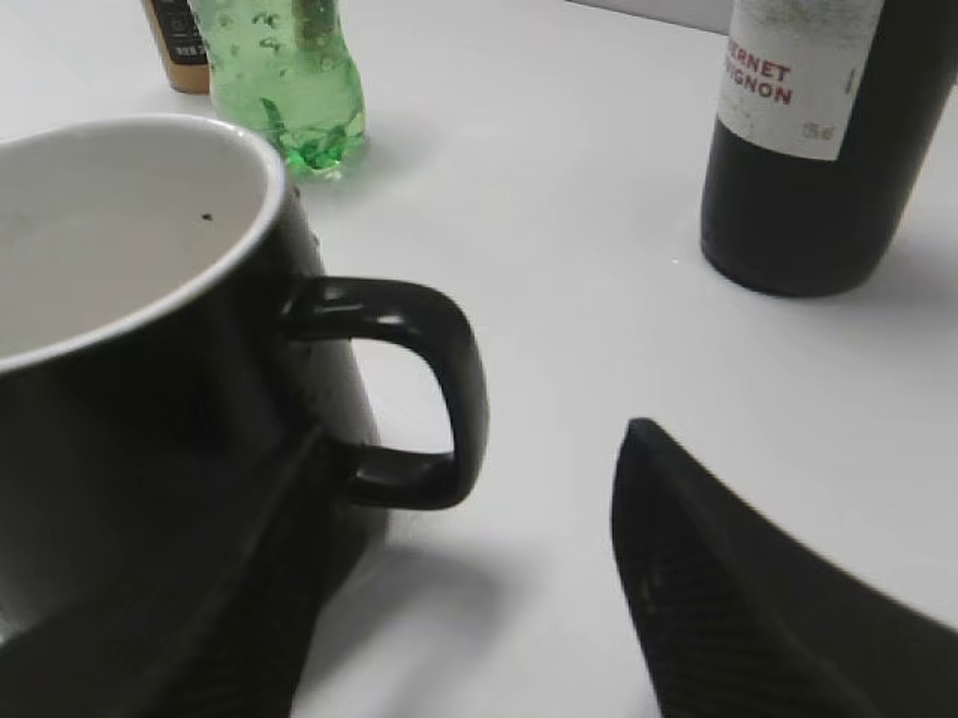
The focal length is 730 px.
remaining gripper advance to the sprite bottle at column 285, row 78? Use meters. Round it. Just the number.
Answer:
0.20
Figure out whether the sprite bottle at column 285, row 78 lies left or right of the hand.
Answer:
left
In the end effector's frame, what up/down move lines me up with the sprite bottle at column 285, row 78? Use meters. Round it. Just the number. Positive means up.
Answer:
0.05
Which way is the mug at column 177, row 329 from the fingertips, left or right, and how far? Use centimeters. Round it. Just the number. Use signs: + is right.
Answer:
-4
